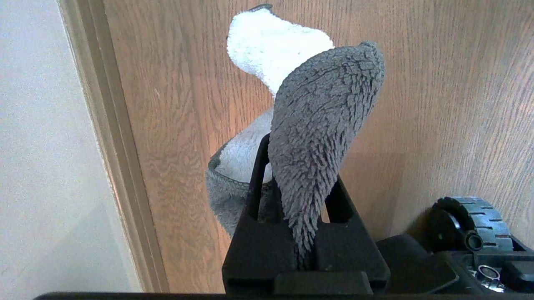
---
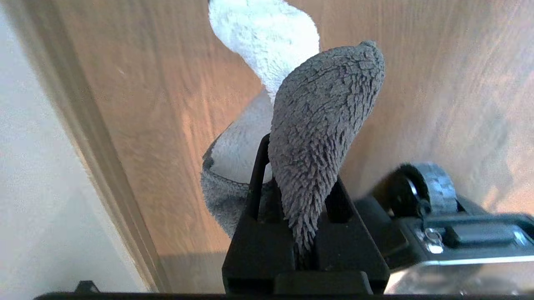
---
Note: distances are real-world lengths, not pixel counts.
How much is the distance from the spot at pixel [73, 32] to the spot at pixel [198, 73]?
~17.6 cm.
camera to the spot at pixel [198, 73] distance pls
~43.1 cm.
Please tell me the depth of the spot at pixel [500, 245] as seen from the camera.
~38.7 cm.
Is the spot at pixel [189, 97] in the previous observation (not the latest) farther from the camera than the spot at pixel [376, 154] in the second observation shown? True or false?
False.
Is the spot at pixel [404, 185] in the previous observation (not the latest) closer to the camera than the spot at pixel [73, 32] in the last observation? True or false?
False.
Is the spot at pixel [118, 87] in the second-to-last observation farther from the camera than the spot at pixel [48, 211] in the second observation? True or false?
True.
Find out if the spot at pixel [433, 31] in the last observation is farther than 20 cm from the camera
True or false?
True.
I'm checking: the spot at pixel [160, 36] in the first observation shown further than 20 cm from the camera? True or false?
True.
